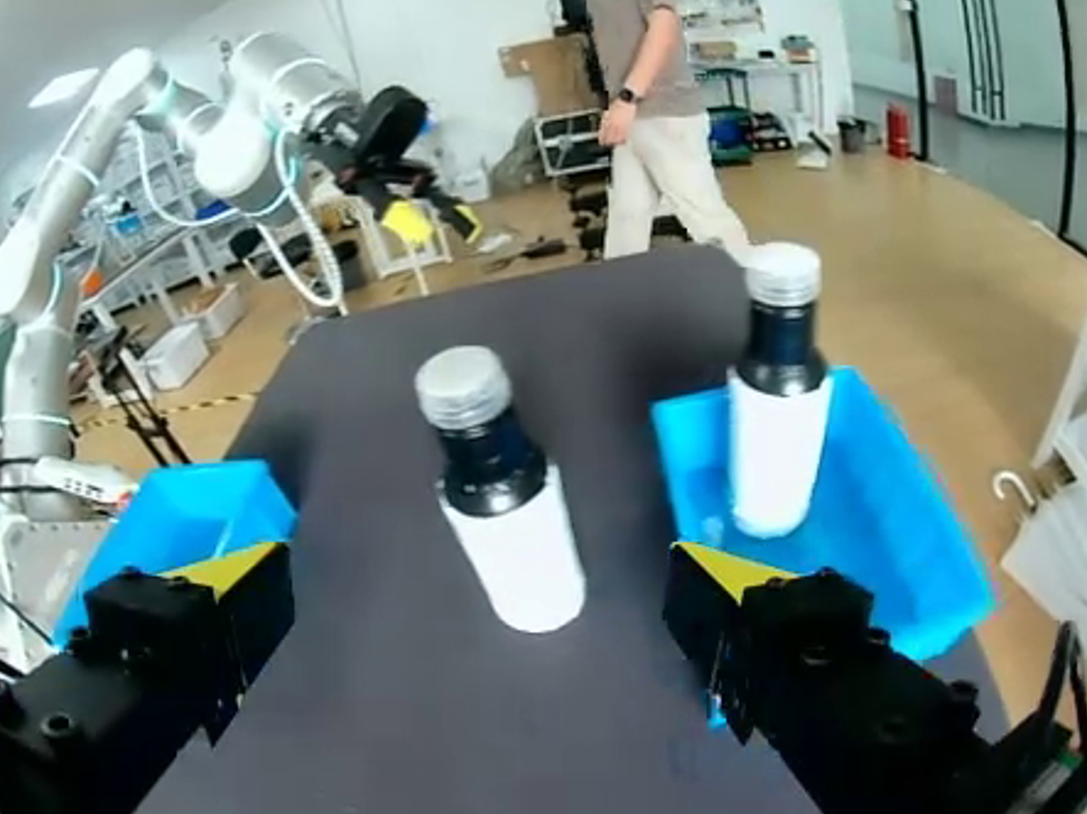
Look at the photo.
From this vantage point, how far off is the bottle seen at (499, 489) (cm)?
Roughly 24.6cm
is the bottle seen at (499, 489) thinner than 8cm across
Yes
